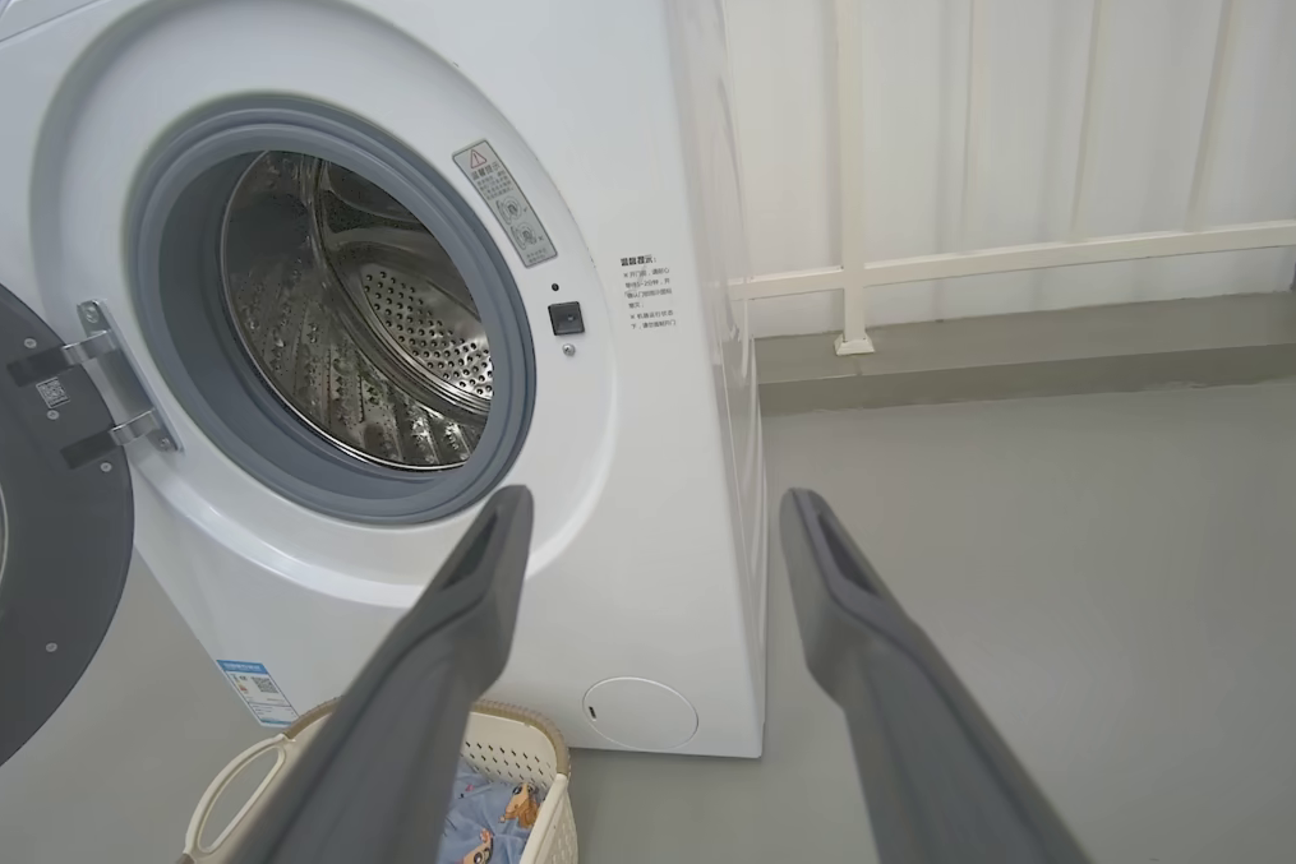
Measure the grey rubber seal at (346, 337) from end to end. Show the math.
Actual size ≈ 32.5 cm
Edge pixels: (200, 114), (459, 509)
Size in the image = √((459 − 200)² + (509 − 114)²) = 472 px
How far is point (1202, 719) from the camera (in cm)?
53.0
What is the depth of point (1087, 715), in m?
0.559
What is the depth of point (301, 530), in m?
0.549
